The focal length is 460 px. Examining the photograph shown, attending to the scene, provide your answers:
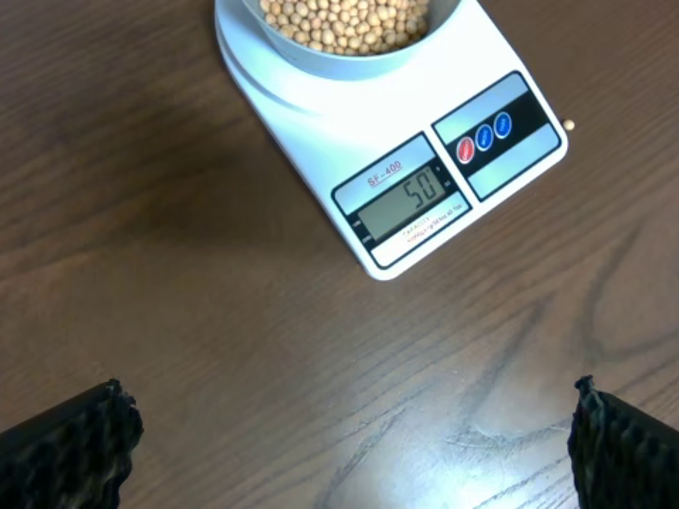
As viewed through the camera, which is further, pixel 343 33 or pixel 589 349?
pixel 589 349

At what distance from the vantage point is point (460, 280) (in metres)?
0.28

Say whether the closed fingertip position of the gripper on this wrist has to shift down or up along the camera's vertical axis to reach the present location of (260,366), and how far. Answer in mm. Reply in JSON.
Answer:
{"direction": "down", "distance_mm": 32}

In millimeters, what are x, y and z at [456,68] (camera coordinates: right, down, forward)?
(70, -112, 273)

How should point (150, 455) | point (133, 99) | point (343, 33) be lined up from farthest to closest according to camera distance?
point (133, 99) > point (150, 455) > point (343, 33)

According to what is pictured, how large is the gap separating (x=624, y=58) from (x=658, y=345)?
0.639 ft

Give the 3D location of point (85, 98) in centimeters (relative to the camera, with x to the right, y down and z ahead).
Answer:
(-15.4, -9.5, 28.5)

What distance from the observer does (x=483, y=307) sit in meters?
0.28

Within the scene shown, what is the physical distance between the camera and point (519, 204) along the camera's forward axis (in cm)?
28.9

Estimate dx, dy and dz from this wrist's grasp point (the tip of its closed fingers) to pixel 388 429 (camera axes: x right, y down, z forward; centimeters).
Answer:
(2.6, 6.9, 17.4)

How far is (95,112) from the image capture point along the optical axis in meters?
0.28

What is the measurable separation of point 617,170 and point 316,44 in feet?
0.69

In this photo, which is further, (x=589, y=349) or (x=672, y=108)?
(x=672, y=108)

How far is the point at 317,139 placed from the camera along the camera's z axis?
26.3cm

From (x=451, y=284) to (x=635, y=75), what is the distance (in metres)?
0.20

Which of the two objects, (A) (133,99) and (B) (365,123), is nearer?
(B) (365,123)

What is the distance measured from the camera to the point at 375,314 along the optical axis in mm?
277

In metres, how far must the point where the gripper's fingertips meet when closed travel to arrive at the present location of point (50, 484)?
0.05

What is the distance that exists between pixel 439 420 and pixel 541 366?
7.2cm

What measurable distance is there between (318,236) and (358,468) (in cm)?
13.8

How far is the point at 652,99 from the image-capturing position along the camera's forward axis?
30.2 cm

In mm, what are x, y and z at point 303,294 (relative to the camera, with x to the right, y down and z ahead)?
(-21, 24, 276)

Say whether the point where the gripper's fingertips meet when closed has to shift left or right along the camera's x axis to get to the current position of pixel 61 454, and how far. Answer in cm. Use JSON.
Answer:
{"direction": "left", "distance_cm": 4.8}

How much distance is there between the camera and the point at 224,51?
267 mm

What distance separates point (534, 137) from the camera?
277 mm

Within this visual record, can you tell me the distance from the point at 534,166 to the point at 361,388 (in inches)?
6.71

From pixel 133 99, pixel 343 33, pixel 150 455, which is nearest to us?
pixel 343 33
